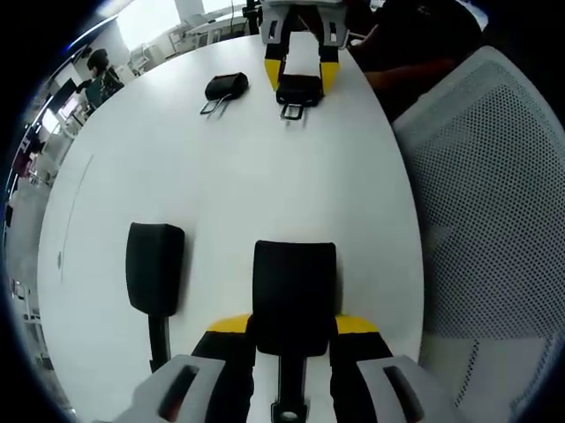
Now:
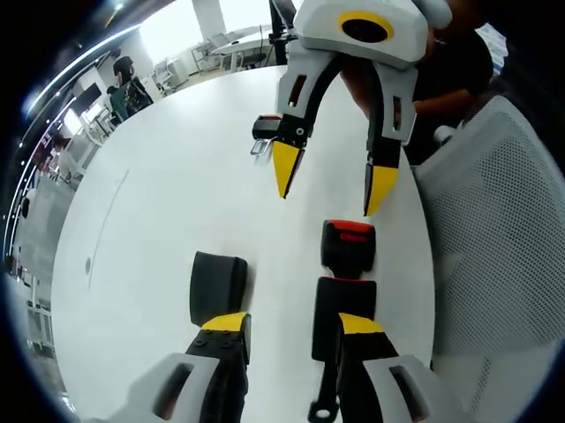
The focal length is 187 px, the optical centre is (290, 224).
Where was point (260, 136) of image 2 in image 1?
[213, 97]
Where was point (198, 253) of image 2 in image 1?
[132, 224]
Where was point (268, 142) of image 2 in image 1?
[221, 100]
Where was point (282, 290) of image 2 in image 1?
[223, 262]
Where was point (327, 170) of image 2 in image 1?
[283, 122]
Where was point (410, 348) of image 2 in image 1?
[393, 338]
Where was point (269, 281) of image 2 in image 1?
[209, 252]
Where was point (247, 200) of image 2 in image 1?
[192, 162]
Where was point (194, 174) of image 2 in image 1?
[146, 144]
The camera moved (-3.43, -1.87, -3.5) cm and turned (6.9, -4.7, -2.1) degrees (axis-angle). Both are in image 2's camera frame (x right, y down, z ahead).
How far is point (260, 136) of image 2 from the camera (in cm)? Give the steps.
In image 1: (213, 97)
Lens distortion: too large to triangulate
Depth ≈ 24.5 cm
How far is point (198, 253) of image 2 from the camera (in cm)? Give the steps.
In image 1: (132, 224)
Lens distortion: too large to triangulate
Depth ≈ 16.1 cm
